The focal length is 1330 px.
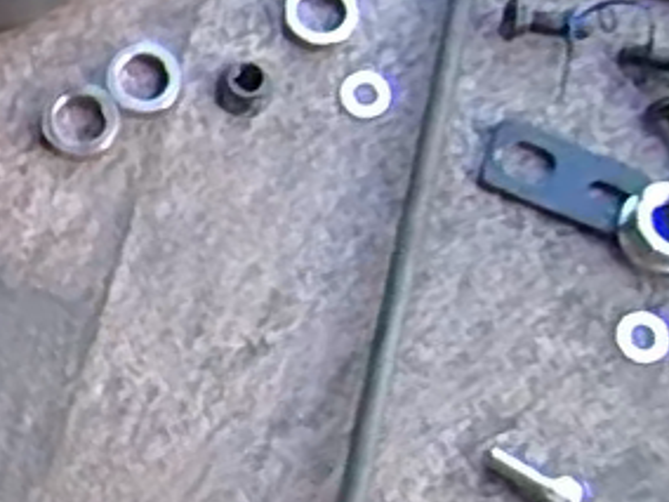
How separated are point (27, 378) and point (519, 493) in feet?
0.492

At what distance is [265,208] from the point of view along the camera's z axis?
0.418 m

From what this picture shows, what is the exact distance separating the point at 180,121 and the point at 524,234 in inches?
4.46

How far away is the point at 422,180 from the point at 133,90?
0.096 metres

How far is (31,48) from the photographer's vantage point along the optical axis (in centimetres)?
41.8

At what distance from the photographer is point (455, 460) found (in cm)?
40.9

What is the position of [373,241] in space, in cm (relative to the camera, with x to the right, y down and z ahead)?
(1.1, -0.3, 41.9)

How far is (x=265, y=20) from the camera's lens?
433 mm

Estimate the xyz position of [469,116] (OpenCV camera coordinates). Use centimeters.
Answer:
(4.2, -4.3, 43.6)

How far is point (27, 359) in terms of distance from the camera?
1.291ft

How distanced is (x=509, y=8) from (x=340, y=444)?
152mm

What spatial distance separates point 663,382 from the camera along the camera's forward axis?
42.6 cm

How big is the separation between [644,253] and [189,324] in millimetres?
142

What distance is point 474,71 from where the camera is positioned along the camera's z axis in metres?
0.440

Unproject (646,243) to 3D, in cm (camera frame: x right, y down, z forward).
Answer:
(9.4, -0.2, 42.6)

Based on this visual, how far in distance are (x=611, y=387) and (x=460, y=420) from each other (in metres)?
0.048

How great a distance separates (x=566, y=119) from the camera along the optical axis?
44.1 cm

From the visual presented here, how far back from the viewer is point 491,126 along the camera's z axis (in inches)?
17.12
